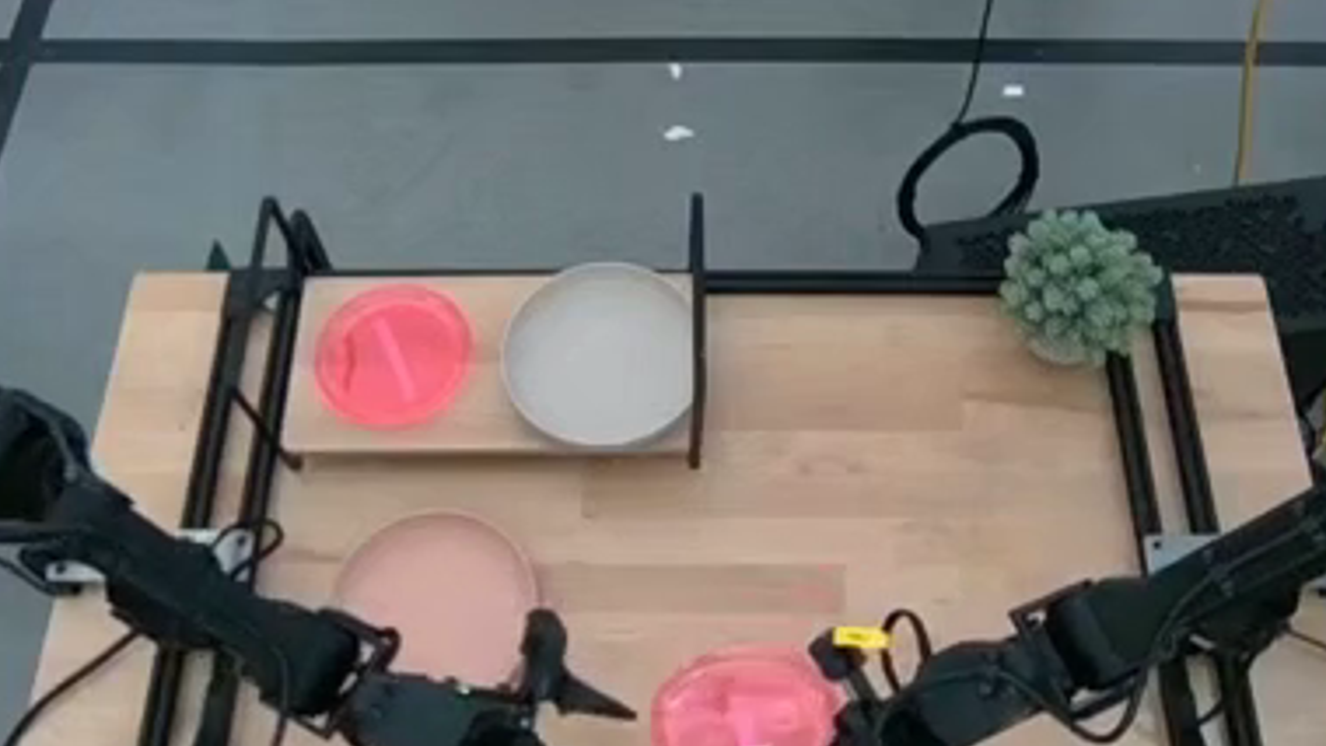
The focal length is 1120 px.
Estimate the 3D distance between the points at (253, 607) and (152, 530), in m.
0.085
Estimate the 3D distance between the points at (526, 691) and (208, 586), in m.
0.237
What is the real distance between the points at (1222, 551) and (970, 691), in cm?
18.3
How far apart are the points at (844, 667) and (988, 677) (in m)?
0.128
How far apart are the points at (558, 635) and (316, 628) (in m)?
0.166
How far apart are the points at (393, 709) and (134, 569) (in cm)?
18.2
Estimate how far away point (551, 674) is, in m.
0.802
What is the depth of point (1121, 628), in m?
0.728
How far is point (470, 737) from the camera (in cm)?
79.4
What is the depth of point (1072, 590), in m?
0.757
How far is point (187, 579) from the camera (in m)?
0.714
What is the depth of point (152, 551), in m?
0.698
